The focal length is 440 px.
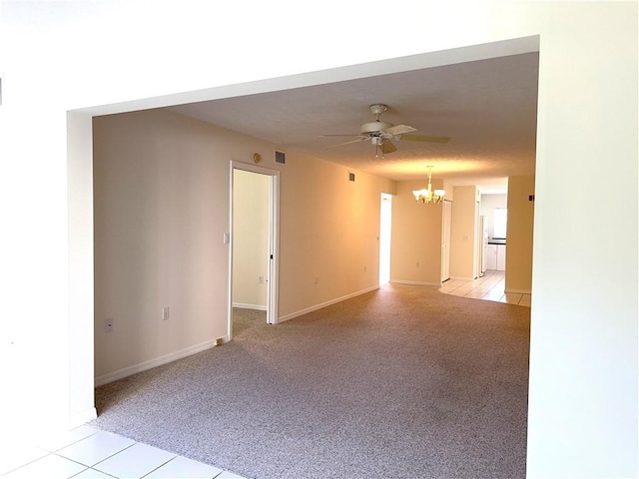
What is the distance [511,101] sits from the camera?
3611mm

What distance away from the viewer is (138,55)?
2.52m

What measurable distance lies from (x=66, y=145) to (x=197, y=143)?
5.88 ft

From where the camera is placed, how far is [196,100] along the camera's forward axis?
2.58m

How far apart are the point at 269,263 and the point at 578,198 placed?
14.9 ft

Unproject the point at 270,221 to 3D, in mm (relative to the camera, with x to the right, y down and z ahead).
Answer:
(-643, -240, 5738)

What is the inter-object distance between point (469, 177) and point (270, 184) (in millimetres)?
4758

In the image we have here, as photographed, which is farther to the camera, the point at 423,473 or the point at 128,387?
the point at 128,387

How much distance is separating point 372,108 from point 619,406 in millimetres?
2935

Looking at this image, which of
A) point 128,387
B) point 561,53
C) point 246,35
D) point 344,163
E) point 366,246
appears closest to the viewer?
point 561,53

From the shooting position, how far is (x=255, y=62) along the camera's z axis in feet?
7.06

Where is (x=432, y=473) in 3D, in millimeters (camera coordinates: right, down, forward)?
(609, 1258, 2371)

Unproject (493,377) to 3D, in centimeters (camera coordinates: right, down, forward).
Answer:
(154, 122, 390)

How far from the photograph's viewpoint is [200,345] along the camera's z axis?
4.64 meters

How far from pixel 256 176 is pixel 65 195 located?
401 cm

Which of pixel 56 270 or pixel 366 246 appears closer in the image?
pixel 56 270

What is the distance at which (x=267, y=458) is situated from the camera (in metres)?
2.51

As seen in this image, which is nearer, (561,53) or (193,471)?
(561,53)

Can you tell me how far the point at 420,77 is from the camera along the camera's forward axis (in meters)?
3.03

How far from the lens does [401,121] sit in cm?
429

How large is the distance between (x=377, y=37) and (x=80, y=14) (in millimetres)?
1982

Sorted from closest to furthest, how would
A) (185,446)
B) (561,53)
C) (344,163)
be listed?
1. (561,53)
2. (185,446)
3. (344,163)

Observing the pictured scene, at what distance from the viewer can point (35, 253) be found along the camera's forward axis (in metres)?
2.89
